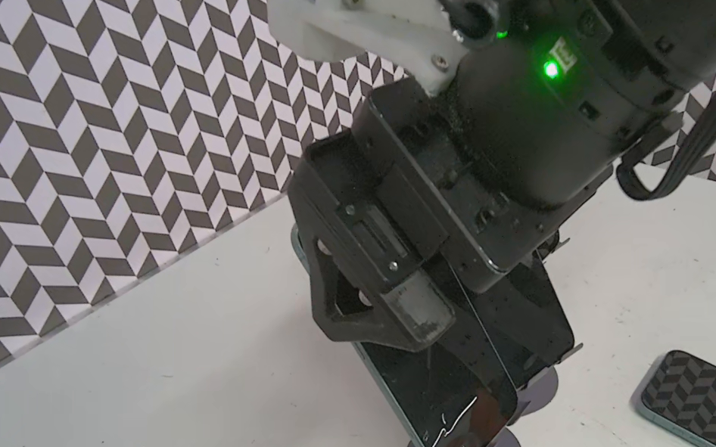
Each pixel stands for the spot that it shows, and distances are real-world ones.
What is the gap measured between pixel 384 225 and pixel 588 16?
0.08m

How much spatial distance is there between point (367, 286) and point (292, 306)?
0.32m

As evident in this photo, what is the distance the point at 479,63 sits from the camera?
16.4 cm

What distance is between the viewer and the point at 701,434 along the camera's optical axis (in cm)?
29.4

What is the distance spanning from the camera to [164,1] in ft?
1.85

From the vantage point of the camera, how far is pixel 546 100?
148 millimetres

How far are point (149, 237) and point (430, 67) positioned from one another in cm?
47.9

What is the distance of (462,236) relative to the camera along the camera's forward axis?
15.6cm

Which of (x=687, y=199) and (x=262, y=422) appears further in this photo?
(x=687, y=199)

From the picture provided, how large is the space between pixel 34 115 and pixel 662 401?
0.54 metres

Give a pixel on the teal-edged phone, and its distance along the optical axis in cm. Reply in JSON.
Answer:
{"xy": [429, 398], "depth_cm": 26.1}

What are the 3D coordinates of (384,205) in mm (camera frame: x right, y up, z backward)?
(11, 4, -174)

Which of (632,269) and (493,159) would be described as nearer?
(493,159)

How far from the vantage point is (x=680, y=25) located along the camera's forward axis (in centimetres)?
12.3

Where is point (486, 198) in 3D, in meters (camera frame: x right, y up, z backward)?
(0.044, 0.007, -0.171)

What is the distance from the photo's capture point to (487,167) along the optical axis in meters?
0.17

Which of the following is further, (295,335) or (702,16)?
(295,335)

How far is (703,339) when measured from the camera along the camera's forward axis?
1.220 ft
